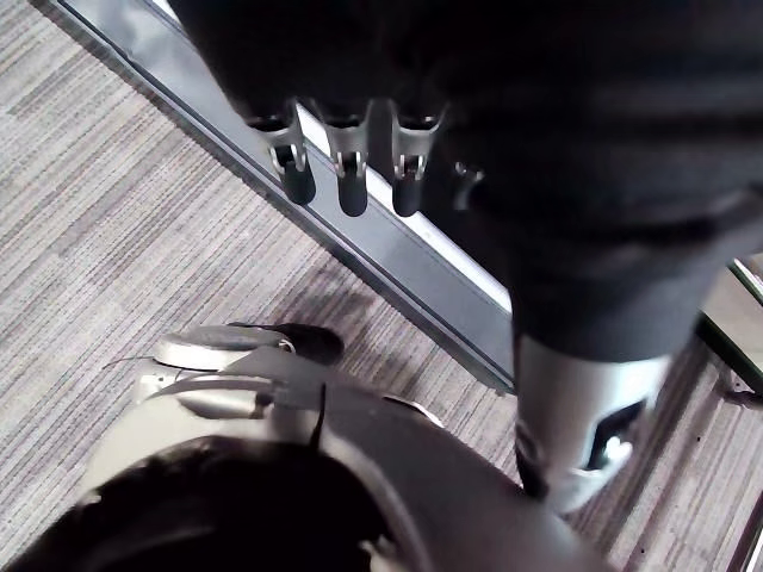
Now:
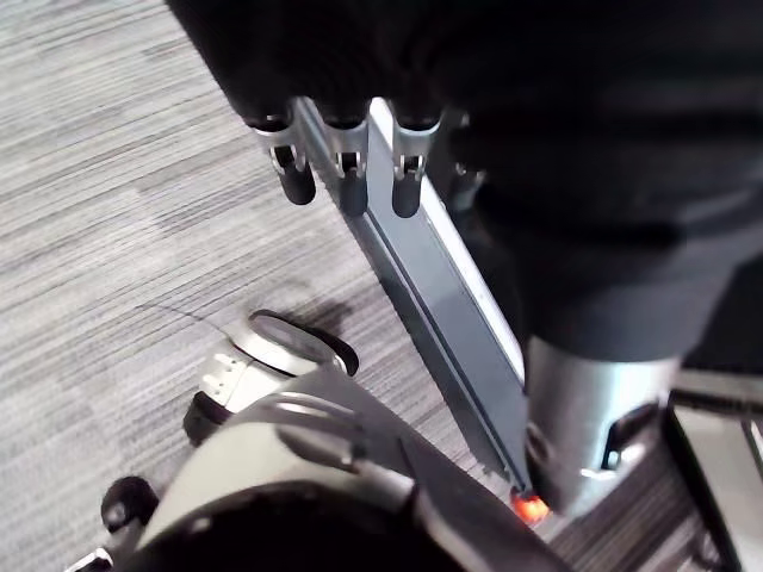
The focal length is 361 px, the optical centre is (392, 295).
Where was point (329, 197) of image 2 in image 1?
[251, 191]
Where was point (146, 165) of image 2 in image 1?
[54, 227]
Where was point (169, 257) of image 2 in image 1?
[116, 309]
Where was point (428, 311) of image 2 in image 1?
[381, 267]
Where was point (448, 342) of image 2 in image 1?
[411, 290]
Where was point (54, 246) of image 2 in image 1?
[0, 339]
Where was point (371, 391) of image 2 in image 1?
[363, 363]
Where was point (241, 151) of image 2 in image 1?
[143, 178]
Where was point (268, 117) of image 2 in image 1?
on the gripper
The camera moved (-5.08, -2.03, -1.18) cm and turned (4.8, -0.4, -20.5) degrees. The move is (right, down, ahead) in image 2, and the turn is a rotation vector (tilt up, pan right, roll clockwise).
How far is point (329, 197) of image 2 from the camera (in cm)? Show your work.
Same point in image 1: (251, 191)
Lens distortion: small
Without the rotation = (251, 191) rotated by (-4.8, 0.4, 20.5) degrees = (296, 182)
Shift in x = 296 − 329 = -33 px
Pixels from centre = 296 − 392 = -96 px
Depth = (focal length × move right − pixels from centre × move ahead) / shift = (361 × (-5.08) − (-96) × (-1.18)) / (-33) = (-1833.88 − 113.28) / (-33) = -1947.16 / (-33) = 59.0 cm
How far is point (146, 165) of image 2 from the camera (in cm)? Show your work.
Same point in image 1: (54, 227)
Lens distortion: small
Without the rotation = (54, 227) rotated by (-4.8, 0.4, 20.5) degrees = (105, 148)
Shift in x = 105 − 146 = -41 px
Pixels from centre = 105 − 392 = -287 px
Depth = (focal length × move right − pixels from centre × move ahead) / shift = (361 × (-5.08) − (-287) × (-1.18)) / (-41) = (-1833.88 − 338.66) / (-41) = -2172.54 / (-41) = 53.0 cm
